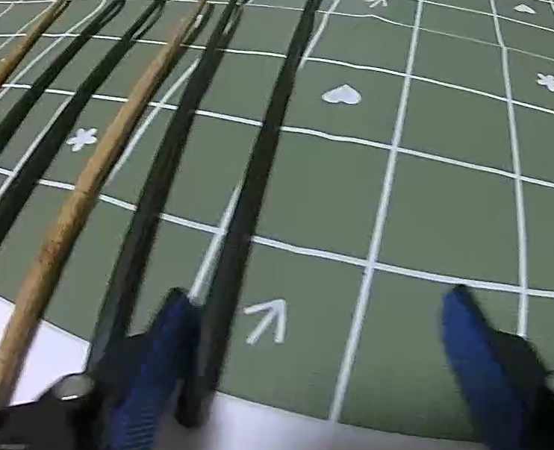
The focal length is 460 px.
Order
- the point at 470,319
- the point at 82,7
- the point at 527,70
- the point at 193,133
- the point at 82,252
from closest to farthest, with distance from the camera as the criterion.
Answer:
the point at 470,319 → the point at 82,252 → the point at 193,133 → the point at 527,70 → the point at 82,7

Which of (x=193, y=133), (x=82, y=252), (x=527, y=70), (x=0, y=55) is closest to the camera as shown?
(x=82, y=252)

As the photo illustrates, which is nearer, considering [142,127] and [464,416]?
[464,416]

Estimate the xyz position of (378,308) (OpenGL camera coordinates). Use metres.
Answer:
(0.029, -0.024, -0.127)

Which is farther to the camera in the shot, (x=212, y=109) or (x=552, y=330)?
(x=212, y=109)

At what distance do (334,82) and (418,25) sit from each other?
7.8 centimetres

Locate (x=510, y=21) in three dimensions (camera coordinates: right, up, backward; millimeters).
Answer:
(143, 124, -236)

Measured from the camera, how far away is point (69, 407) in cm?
7.3

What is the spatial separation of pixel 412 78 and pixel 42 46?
0.681 ft

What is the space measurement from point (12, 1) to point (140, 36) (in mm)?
170

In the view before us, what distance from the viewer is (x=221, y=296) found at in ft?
0.435

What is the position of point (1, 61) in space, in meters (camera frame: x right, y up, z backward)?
(-0.166, 0.092, -0.224)

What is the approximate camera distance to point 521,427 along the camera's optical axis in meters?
0.067

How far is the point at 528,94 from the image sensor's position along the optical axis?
18.6 centimetres

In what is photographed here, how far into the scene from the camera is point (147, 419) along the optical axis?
8.4cm

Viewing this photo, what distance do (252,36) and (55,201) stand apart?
4.96 inches

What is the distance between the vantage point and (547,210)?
14.3 centimetres

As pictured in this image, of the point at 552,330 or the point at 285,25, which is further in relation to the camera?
the point at 285,25

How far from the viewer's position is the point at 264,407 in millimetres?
112

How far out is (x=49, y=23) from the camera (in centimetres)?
24.8

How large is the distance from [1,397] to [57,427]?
0.199 feet

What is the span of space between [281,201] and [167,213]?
0.039m

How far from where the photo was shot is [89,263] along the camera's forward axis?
0.140 meters
